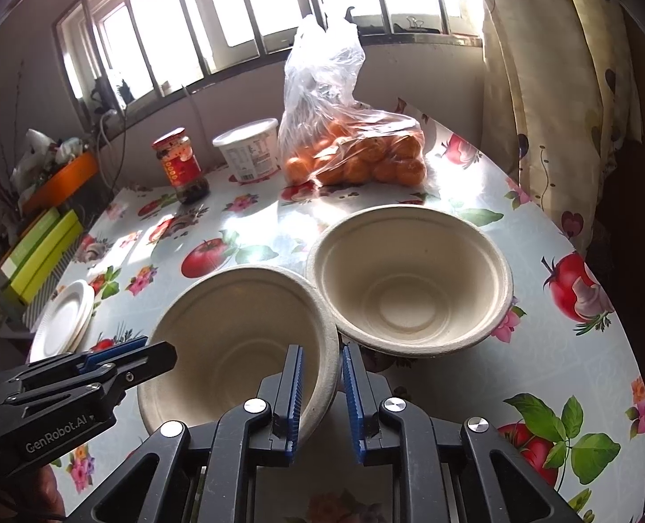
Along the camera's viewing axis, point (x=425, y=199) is 0.302 m out.
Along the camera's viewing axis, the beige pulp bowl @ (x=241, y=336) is 0.180 m out.
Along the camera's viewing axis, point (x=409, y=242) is 0.208 m out.
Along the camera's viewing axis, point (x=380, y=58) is 0.465 m out.
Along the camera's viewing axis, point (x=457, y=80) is 0.471 m out.
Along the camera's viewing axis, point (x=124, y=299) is 0.288 m out.
